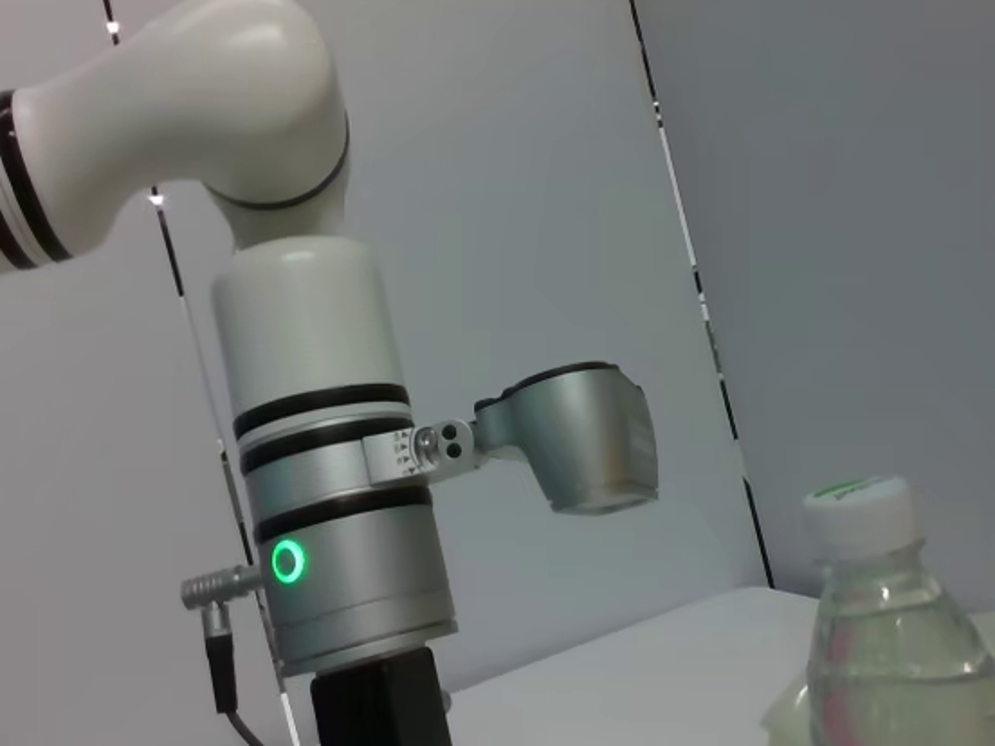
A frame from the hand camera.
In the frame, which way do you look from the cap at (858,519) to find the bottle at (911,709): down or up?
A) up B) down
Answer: B
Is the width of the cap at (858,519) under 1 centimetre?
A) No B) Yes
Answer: A
